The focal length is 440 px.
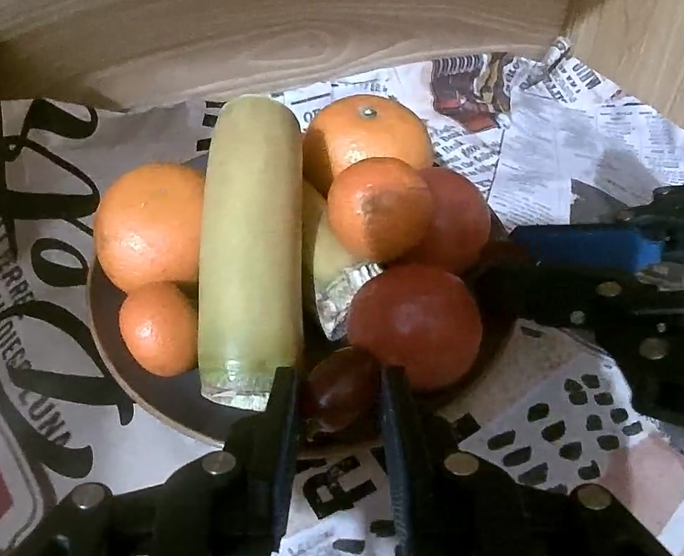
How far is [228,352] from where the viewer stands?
0.127 m

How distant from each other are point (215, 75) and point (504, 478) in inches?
11.63

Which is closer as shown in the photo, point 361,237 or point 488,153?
point 361,237

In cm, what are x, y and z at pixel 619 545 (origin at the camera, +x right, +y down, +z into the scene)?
(4.7, 4.6, 5.3)

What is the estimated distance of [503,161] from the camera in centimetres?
29.3

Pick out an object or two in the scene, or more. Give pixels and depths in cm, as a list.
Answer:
- long pale green vegetable (250,252): 13.6 cm
- dark plate (173,416): 13.0 cm

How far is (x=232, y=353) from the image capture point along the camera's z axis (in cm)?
12.8

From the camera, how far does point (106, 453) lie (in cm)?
13.9

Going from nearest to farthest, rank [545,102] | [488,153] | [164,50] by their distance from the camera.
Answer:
1. [164,50]
2. [488,153]
3. [545,102]

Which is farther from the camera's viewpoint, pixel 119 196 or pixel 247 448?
pixel 119 196

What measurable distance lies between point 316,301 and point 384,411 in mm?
59

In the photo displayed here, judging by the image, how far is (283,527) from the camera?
0.256 feet

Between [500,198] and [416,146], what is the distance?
82 mm

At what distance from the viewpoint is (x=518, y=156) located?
298mm

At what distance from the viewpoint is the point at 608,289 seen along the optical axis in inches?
4.11

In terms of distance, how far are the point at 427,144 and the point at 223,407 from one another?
0.496 feet

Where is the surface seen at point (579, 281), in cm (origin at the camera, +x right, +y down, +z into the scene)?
(6.9, 0.1, 11.3)

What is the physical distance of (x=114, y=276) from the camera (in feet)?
0.510
